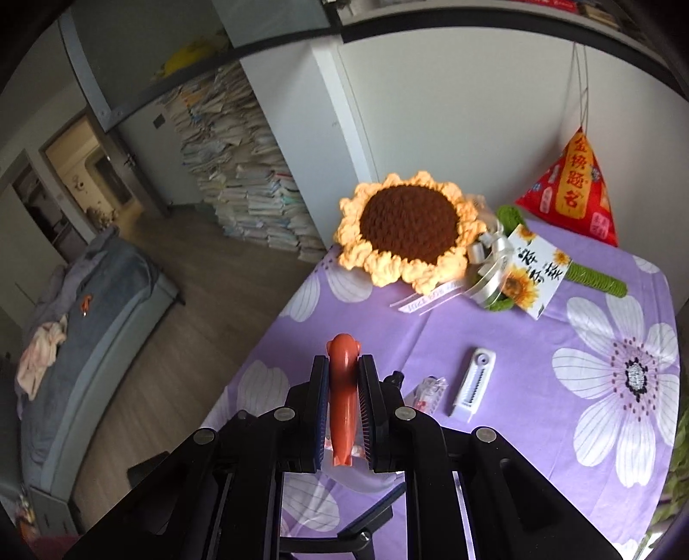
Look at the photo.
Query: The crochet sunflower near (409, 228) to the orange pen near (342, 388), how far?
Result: 9.0 in.
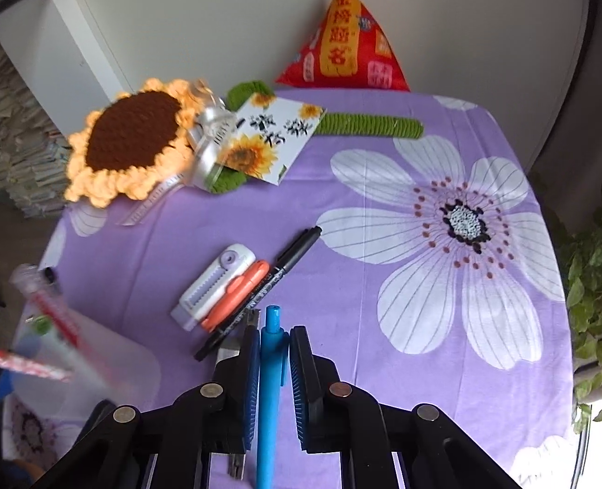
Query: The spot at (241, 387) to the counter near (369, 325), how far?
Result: 5.3 in.
